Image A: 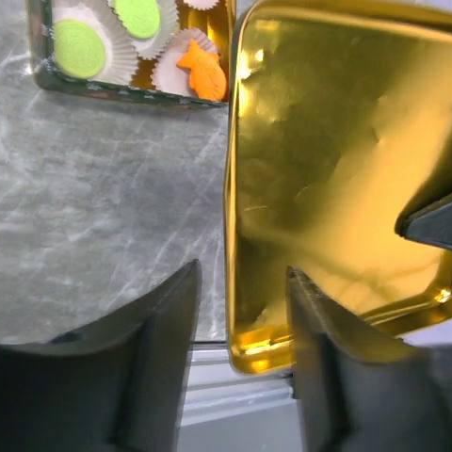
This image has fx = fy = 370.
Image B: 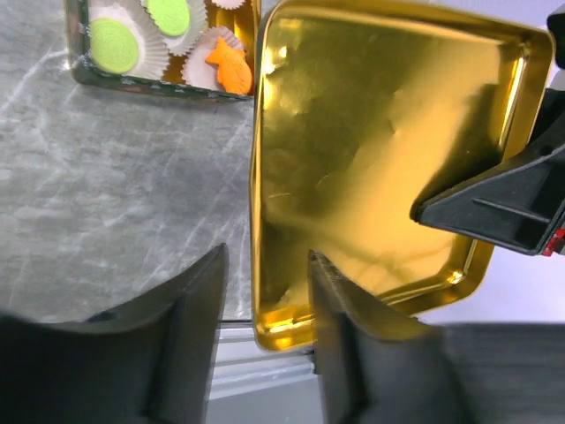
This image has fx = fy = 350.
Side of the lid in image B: right.
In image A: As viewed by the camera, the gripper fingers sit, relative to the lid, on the left.
